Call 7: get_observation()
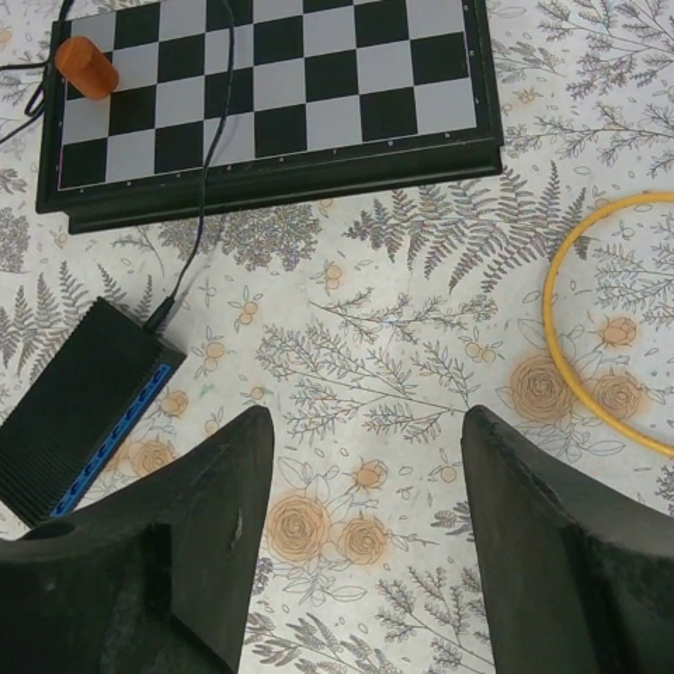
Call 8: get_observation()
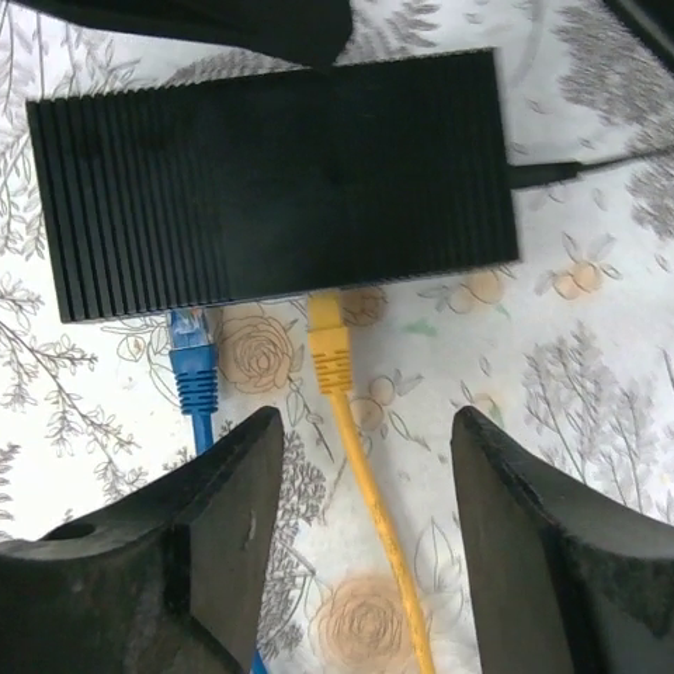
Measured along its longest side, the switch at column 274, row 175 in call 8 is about fourteen centimetres.
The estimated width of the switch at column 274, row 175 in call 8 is six centimetres.
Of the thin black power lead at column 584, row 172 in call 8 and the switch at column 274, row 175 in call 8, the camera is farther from the thin black power lead.
